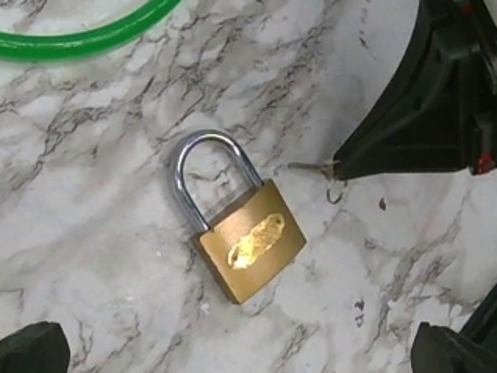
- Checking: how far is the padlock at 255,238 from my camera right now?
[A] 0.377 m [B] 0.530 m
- A
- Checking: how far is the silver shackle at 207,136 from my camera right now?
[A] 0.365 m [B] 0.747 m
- A
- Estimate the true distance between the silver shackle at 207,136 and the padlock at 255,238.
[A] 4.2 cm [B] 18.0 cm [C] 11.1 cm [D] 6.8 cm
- D
